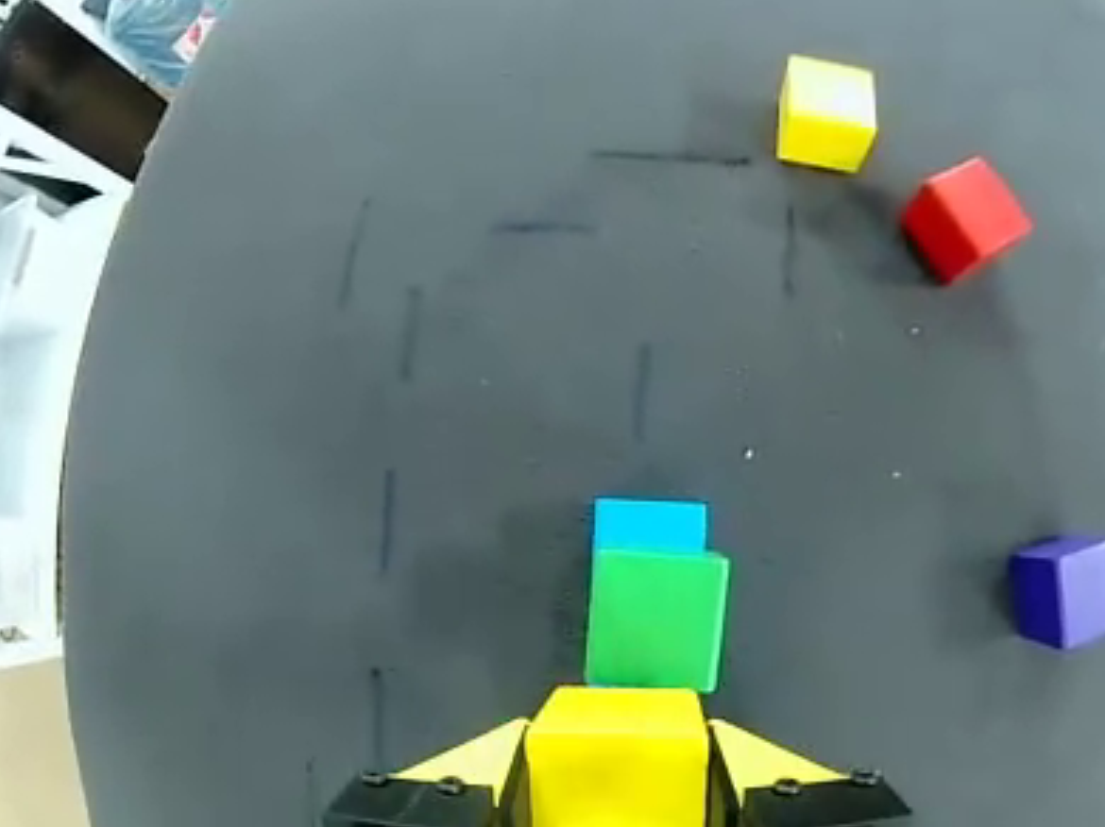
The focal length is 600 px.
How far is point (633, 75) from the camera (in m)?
0.194
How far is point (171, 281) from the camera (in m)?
0.211
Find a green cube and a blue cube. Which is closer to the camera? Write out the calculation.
Green cube: pixel (661, 618), depth ≈ 12.9 cm
Blue cube: pixel (647, 528), depth ≈ 15.9 cm
Comparison: 12.9 < 15.9
Answer: green cube
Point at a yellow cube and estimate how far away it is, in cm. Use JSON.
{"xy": [619, 783], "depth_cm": 9.7}
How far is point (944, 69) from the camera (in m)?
0.182
